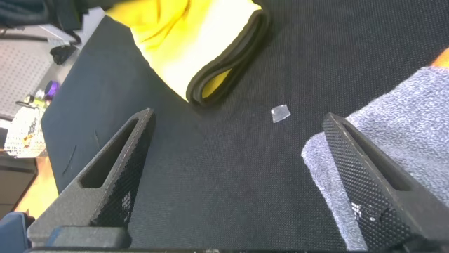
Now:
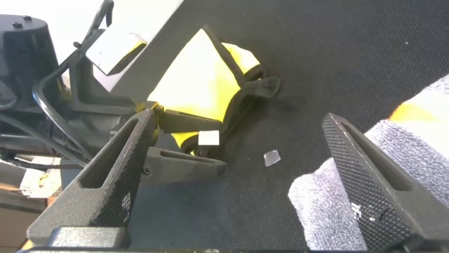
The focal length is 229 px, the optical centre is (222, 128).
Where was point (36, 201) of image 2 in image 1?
[24, 161]
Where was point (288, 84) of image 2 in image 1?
[299, 27]
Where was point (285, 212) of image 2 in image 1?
[296, 171]
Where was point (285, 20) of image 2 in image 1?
out of view
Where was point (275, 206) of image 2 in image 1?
[284, 166]
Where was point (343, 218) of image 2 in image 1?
hidden
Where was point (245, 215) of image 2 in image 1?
[251, 175]
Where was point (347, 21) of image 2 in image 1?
out of view
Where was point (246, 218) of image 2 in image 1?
[252, 178]
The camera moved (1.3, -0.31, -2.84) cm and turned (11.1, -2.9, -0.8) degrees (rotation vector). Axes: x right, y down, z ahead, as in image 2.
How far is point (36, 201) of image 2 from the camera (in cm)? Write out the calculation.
In image 1: (24, 161)
Lens distortion: small
Corrected for the turn = (24, 161) rotated by (-11.1, 2.9, 0.8) degrees = (34, 203)
Parallax in x = 34 - 36 = -2 px, too small to triangulate
Estimated depth ≈ 190.5 cm
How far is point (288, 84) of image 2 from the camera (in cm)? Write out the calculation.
In image 1: (299, 27)
Lens distortion: small
Corrected for the turn = (299, 27) rotated by (-11.1, 2.9, 0.8) degrees = (308, 76)
Parallax in x = 308 - 288 = 20 px
Pixels from centre = 308 - 222 = 86 px
Depth = (focal length × move right - pixels from centre × move ahead) / parallax = (229 × 1.3 - 86 × (-2.84)) / 20 = (297.7 - (-244.24)) / 20 = 541.94 / 20 = 27.1 cm
